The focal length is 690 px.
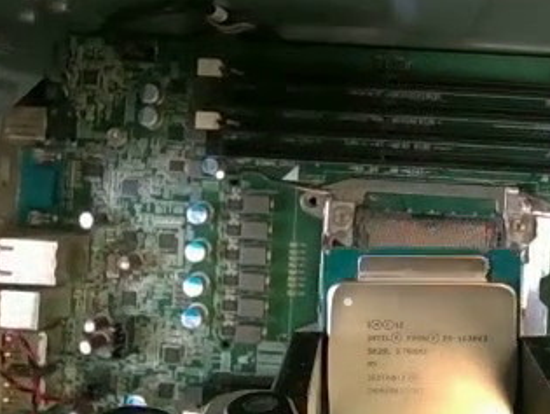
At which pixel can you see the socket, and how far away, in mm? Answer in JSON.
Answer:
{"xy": [425, 226], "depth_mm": 272}

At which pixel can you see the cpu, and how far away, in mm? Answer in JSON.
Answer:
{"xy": [418, 365], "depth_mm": 141}

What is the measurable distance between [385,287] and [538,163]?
0.499 ft

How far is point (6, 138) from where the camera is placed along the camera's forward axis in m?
0.28

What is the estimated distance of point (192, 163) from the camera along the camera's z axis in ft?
0.95

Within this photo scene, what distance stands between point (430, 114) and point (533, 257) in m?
0.07

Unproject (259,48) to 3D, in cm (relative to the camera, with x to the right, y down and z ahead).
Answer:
(-0.6, -6.6, 28.4)

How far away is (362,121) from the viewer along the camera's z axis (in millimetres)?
278

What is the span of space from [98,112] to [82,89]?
0.01m

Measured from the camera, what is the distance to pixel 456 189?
0.27 m

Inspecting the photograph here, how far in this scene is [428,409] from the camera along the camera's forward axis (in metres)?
0.14

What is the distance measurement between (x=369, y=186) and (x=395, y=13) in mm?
79

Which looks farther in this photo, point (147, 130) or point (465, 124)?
point (147, 130)

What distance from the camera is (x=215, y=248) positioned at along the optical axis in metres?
0.29

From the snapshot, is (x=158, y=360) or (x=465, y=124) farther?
(x=158, y=360)

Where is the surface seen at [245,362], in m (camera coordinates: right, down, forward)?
(-0.011, 0.064, 0.292)

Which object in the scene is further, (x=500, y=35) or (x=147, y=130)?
(x=147, y=130)

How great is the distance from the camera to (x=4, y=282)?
274mm

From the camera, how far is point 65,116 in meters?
0.30
